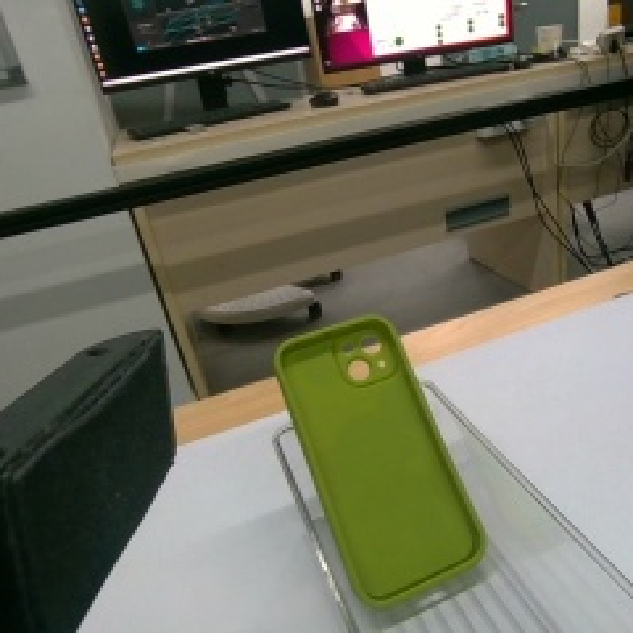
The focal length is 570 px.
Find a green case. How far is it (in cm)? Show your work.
Location: (407, 528)
Edges: (333, 327), (429, 589)
Size in pixels = sqrt((429 - 333)^2 + (589 - 327)^2) = 279 px
True size: about 15.4 cm
Distance from the camera = focal length * true size / size in pixels = 570 * 15.4 / 279 = 31.5 cm
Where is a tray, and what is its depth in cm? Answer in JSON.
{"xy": [544, 586], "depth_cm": 29.4}
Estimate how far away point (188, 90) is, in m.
1.868
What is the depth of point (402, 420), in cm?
33.2
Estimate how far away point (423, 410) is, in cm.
33.0
